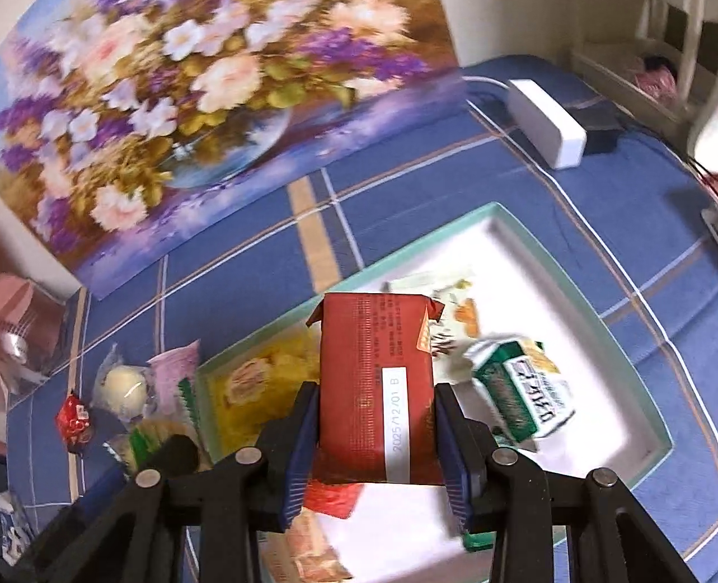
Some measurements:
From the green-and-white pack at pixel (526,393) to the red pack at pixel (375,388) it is 11.7 centimetres.
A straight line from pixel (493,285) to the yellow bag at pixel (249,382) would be 19.4 centimetres long.
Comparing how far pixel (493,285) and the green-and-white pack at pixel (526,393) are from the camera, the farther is pixel (493,285).
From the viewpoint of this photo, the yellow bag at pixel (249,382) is 22.2 centimetres away.
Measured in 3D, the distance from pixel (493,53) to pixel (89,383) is 76.1 centimetres.
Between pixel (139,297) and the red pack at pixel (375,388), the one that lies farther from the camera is pixel (139,297).
